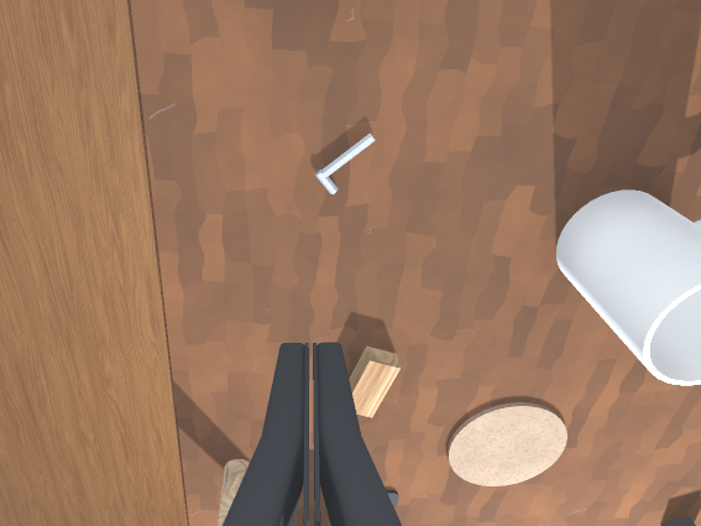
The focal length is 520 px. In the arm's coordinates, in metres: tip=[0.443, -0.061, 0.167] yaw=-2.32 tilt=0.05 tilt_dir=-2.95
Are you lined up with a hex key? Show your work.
Hex key: pixel (341, 161)
Going straight down, the gripper lands at: (293, 115)
Error right in the image ~ 0.026 m
Error up in the image ~ -0.025 m
Image right, in the arm's axes = (cos(yaw), sin(yaw)) = (cos(-2.32), sin(-2.32)) = (-0.681, -0.732)
Image up, in the arm's axes = (-sin(yaw), cos(yaw)) = (0.732, -0.681)
Move = error right * image right + error up * image up = 0.026 * (-0.681, -0.732) + (-0.025) * (0.732, -0.681) = (-0.036, -0.002) m
Goal = tip + move = (0.443, -0.061) + (-0.036, -0.002) = (0.407, -0.063) m
Length of the move = sqrt((-0.036)**2 + (-0.002)**2) = 0.036 m
Lined up (within 0.02 m)? 0.036 >= 0.02, so no
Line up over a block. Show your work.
Block: pixel (372, 379)
Going straight down, the gripper lands at: (293, 115)
Error right in the image ~ 0.051 m
Error up in the image ~ -0.179 m
Image right, in the arm's axes = (cos(yaw), sin(yaw)) = (cos(-2.32), sin(-2.32)) = (-0.681, -0.732)
Image up, in the arm's axes = (-sin(yaw), cos(yaw)) = (0.732, -0.681)
Move = error right * image right + error up * image up = 0.051 * (-0.681, -0.732) + (-0.179) * (0.732, -0.681) = (-0.166, 0.085) m
Goal = tip + move = (0.443, -0.061) + (-0.166, 0.085) = (0.277, 0.024) m
Length of the move = sqrt((-0.166)**2 + 0.085**2) = 0.186 m
Lined up before the move (within 0.02 m)? 0.186 >= 0.02, so no
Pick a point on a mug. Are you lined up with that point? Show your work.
Mug: pixel (641, 277)
Going straight down, the gripper lands at: (293, 115)
Error right in the image ~ 0.172 m
Error up in the image ~ -0.064 m
Image right, in the arm's axes = (cos(yaw), sin(yaw)) = (cos(-2.32), sin(-2.32)) = (-0.681, -0.732)
Image up, in the arm's axes = (-sin(yaw), cos(yaw)) = (0.732, -0.681)
Move = error right * image right + error up * image up = 0.172 * (-0.681, -0.732) + (-0.064) * (0.732, -0.681) = (-0.164, -0.082) m
Goal = tip + move = (0.443, -0.061) + (-0.164, -0.082) = (0.279, -0.143) m
Length of the move = sqrt((-0.164)**2 + (-0.082)**2) = 0.183 m
Lined up (within 0.02 m)? 0.183 >= 0.02, so no
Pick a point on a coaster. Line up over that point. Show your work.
Coaster: pixel (507, 444)
Going straight down, the gripper lands at: (293, 115)
Error right in the image ~ 0.170 m
Error up in the image ~ -0.268 m
Image right, in the arm's axes = (cos(yaw), sin(yaw)) = (cos(-2.32), sin(-2.32)) = (-0.681, -0.732)
Image up, in the arm's axes = (-sin(yaw), cos(yaw)) = (0.732, -0.681)
Move = error right * image right + error up * image up = 0.170 * (-0.681, -0.732) + (-0.268) * (0.732, -0.681) = (-0.312, 0.058) m
Goal = tip + move = (0.443, -0.061) + (-0.312, 0.058) = (0.131, -0.003) m
Length of the move = sqrt((-0.312)**2 + 0.058**2) = 0.317 m
Lined up before the move (within 0.02 m)? 0.317 >= 0.02, so no
